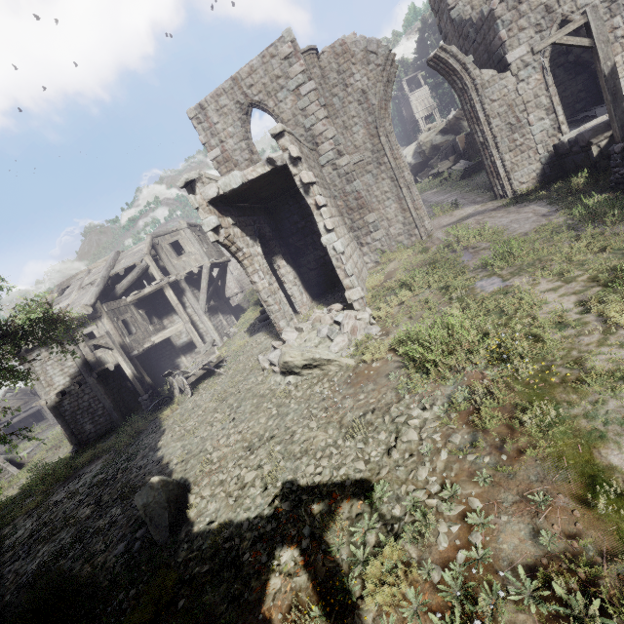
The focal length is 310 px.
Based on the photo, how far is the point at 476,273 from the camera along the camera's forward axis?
878cm

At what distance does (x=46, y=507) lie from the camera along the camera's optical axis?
422 inches

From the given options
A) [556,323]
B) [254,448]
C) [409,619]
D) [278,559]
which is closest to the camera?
[409,619]

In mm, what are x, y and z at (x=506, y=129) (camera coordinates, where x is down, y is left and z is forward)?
(-7695, -8187, 13133)

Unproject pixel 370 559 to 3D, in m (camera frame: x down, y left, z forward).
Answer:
(2.88, -0.68, 3.64)

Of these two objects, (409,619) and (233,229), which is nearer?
(409,619)

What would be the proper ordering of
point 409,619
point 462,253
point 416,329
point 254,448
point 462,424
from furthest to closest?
point 462,253, point 416,329, point 254,448, point 462,424, point 409,619

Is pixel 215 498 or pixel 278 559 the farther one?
pixel 215 498

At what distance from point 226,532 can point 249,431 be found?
8.67ft

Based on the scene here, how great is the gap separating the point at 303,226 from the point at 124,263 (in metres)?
10.9

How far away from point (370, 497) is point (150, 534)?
477cm

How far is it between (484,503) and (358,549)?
1.62 metres

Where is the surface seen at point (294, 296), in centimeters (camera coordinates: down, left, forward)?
(-71, 80, 1464)

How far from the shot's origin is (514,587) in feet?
9.43

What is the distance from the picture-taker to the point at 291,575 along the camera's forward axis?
4.00 m

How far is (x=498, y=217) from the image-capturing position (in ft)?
39.4

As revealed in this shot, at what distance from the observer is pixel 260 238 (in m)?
13.6

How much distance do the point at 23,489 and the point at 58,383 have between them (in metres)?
4.86

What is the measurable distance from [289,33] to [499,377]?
15766 millimetres

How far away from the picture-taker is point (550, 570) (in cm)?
281

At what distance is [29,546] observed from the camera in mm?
8664

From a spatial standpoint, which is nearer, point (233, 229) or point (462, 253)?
point (462, 253)

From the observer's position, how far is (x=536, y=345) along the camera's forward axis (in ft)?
17.4
